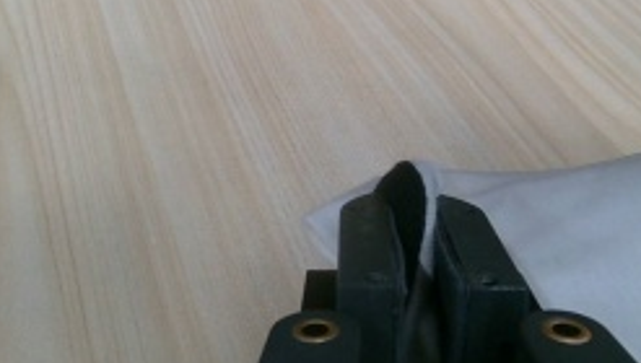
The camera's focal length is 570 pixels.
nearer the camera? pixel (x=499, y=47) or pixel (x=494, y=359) Should be pixel (x=494, y=359).
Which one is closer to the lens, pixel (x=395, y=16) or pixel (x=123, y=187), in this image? Pixel (x=123, y=187) is nearer the lens.
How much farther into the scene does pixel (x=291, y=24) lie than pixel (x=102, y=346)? Something like 0.08 metres.
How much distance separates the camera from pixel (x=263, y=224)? Maybe 0.17 metres.
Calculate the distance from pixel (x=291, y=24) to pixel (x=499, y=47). roughly 0.08 metres
